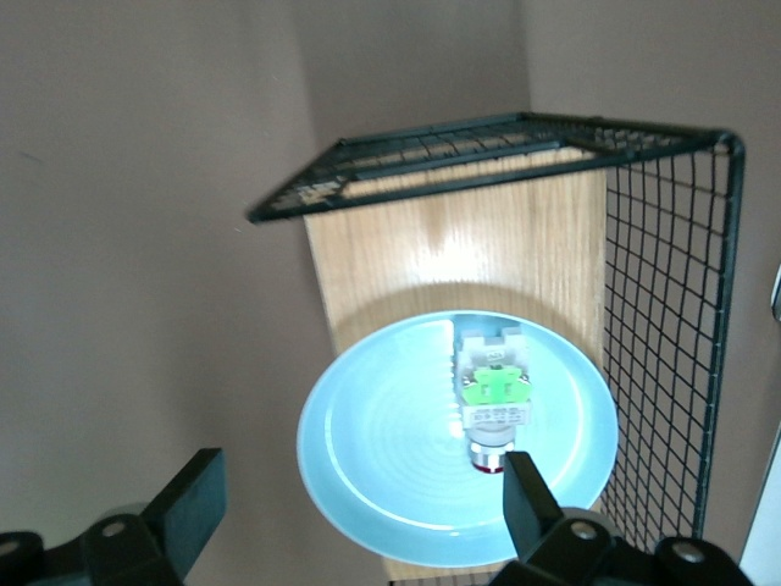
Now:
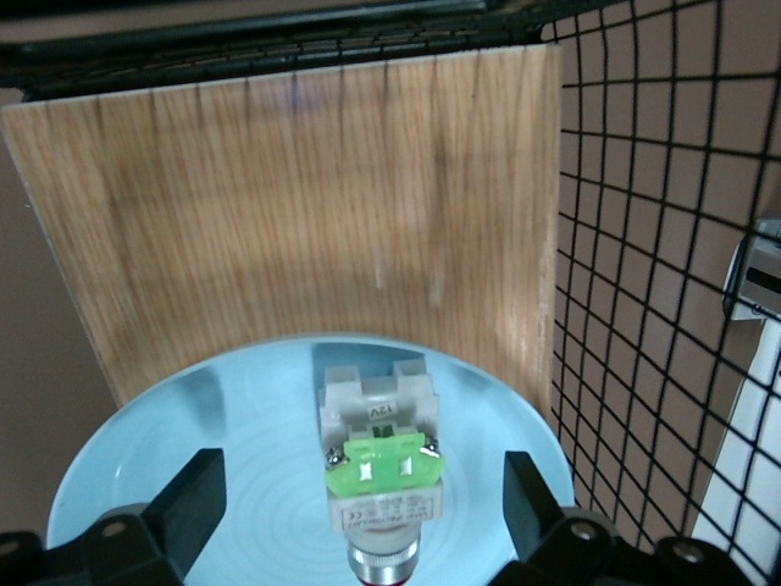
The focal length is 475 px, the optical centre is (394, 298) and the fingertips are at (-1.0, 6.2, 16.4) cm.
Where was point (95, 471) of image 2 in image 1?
[322, 395]
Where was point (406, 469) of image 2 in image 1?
[510, 390]
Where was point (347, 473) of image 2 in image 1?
[475, 390]
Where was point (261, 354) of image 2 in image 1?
[421, 322]
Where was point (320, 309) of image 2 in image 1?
[457, 297]
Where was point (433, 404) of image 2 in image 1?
[526, 353]
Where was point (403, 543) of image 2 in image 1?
[505, 440]
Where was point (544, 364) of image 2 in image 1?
[598, 336]
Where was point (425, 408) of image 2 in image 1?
[521, 355]
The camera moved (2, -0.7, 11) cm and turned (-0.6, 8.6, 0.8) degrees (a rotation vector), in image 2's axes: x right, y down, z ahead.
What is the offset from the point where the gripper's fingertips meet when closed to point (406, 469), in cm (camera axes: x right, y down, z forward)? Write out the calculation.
In image 1: (510, 390)
Lens distortion: small
Without the rotation = (510, 390) rotated by (0.6, -8.6, -0.8) degrees = (438, 382)
Parallax in y = 382 - 469 = -87 px
Pixels from centre = 382 - 298 = 84 px
Depth = (focal length * move down - pixels from centre * move ahead) / parallax = (475 * (-0.7) - 84 * 11) / (-87) = (-332.5 - 924) / (-87) = -1256.5 / (-87) = 14.4 cm
Right of the camera = (x - centre x) * depth / focal length = (406 - 394) * 14.4 / 475 = 0.4 cm
Down from the camera = (y - centre y) * depth / focal length = (469 - 298) * 14.4 / 475 = 5.2 cm
Offset = (right, down, depth) - fingertips = (0.4, 5.2, 14.4) - (-1.0, 6.2, 16.4) = (1.4, -1.0, -2.0) cm
Is that point where the fingertips would close? maybe
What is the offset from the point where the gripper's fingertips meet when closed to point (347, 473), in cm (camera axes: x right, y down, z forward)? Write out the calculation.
In image 1: (475, 390)
Lens distortion: small
Without the rotation = (475, 390) rotated by (0.6, -8.6, -0.8) degrees = (404, 383)
Parallax in y = 383 - 473 = -90 px
Pixels from centre = 383 - 298 = 85 px
Depth = (focal length * move down - pixels from centre * move ahead) / parallax = (475 * (-0.7) - 85 * 11) / (-90) = (-332.5 - 935) / (-90) = -1267.5 / (-90) = 14.1 cm
Right of the camera = (x - centre x) * depth / focal length = (347 - 394) * 14.1 / 475 = -1.4 cm
Down from the camera = (y - centre y) * depth / focal length = (473 - 298) * 14.1 / 475 = 5.2 cm
Offset = (right, down, depth) - fingertips = (-1.4, 5.2, 14.1) - (-1.0, 6.2, 16.4) = (-0.4, -1.0, -2.3) cm
Is that point where the fingertips would close? maybe
